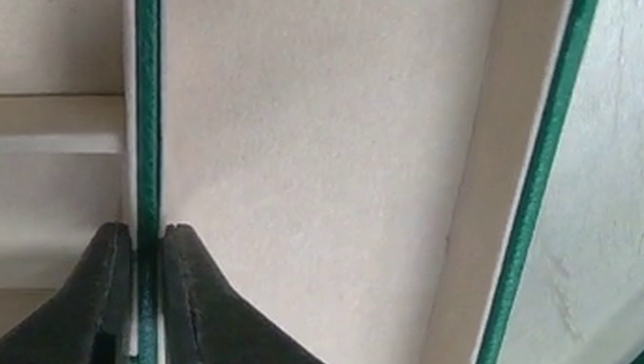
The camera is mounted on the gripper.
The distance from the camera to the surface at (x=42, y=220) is 15 centimetres.
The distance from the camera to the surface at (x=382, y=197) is 16 centimetres.
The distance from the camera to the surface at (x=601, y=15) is 24 centimetres.
